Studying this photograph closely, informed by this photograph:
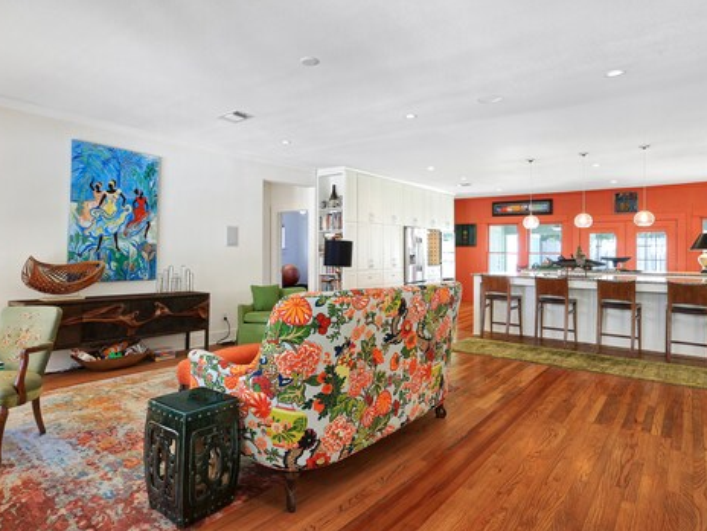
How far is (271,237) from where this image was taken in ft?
25.1

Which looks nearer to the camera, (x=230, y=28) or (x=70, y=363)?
(x=230, y=28)

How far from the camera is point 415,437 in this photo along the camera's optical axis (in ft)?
10.3

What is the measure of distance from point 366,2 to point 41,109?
3.69 m

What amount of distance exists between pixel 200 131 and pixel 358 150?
2214 mm

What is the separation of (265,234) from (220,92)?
3876 mm

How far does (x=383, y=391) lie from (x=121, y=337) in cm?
326

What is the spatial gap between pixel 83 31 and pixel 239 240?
3758 mm

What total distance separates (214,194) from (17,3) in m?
3.59

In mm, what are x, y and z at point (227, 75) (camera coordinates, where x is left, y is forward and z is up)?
(1046, 3498, 1573)

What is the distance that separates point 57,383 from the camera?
4075 mm

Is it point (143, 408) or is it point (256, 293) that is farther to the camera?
point (256, 293)

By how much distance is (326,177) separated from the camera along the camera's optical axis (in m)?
7.70

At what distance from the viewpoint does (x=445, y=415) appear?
3.52 meters

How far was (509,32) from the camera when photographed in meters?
2.90

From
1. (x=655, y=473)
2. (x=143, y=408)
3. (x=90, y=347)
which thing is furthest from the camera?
(x=90, y=347)

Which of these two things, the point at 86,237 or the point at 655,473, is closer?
the point at 655,473

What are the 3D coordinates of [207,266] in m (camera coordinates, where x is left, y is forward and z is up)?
(2.01, 5.89, 0.00)

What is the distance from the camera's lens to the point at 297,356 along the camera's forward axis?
2.11 meters

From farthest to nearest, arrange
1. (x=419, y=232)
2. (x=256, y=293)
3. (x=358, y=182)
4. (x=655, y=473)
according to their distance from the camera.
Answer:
(x=419, y=232)
(x=358, y=182)
(x=256, y=293)
(x=655, y=473)

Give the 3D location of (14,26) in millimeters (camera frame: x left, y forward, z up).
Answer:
(2229, 2659, 1567)

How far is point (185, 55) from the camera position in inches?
123

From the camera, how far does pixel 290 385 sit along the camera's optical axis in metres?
2.14
